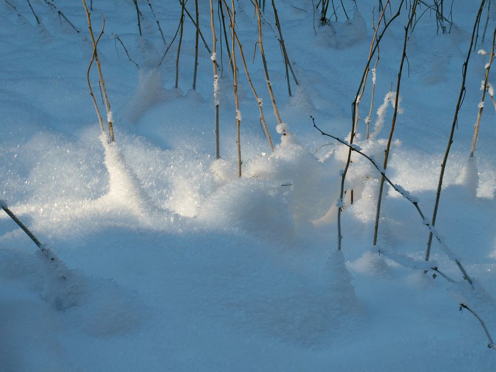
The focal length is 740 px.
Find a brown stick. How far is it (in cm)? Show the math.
Position in the image: (254, 93)
Endpoints: (227, 13), (273, 150)
Size in pixels = √((273 − 227)² + (150 − 13)²) = 145 px
Actual size ≈ 29.4 cm
Depth = focal length × actual size / size in pixels = 740 × 29.4 / 145 = 150.0 cm
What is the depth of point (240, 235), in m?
1.313
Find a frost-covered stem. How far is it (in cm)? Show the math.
Position in the image: (408, 198)
Endpoints: (313, 117), (472, 285)
Size in pixels = √((472 − 313)² + (285 − 117)²) = 231 px
Actual size ≈ 36.2 cm
Depth = focal length × actual size / size in pixels = 740 × 36.2 / 231 = 116.0 cm
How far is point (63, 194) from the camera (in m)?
1.632
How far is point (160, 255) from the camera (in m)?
1.270
